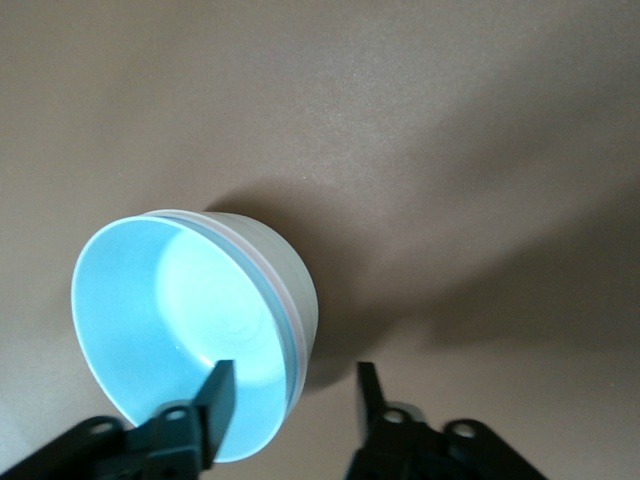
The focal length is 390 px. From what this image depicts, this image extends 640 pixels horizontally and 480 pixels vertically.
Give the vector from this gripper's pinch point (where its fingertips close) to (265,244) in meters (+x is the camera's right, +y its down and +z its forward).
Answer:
(-0.015, -0.058, 0.011)

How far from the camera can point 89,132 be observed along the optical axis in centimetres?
23.4

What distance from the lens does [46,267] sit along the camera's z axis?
0.279 meters

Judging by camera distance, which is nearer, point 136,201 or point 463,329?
point 463,329

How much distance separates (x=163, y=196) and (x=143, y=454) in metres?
0.156

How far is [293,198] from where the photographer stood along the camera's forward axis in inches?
7.84

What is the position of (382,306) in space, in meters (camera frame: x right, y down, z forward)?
(0.031, 0.033, 0.197)

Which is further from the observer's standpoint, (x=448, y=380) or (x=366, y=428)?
(x=448, y=380)

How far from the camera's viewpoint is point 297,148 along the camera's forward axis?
0.191 m

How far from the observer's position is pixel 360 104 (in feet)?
0.576

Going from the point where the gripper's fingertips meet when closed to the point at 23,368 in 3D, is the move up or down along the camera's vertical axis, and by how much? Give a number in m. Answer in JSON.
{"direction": "down", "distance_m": 0.046}

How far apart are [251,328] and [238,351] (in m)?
0.018

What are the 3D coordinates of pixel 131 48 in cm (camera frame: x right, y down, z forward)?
(-10.4, -10.6, 20.9)

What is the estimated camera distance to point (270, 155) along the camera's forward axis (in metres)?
0.197

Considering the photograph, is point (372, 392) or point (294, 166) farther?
point (294, 166)

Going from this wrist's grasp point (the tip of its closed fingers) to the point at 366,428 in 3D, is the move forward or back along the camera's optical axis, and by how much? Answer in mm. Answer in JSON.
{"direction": "back", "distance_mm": 43}

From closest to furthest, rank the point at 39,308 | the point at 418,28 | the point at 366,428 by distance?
the point at 366,428
the point at 418,28
the point at 39,308

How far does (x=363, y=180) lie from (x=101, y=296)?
0.143m

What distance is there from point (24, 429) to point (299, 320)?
0.341 m

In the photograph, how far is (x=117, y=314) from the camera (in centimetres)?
20.3

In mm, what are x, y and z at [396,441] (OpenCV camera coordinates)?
(20, 54, 104)

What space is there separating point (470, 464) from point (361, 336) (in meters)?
0.112

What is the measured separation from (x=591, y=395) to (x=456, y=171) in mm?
118

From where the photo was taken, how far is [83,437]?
0.103m

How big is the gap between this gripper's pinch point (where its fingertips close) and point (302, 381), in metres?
0.012

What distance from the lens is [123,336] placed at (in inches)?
8.08

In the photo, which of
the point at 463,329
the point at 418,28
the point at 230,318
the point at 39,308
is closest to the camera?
the point at 418,28
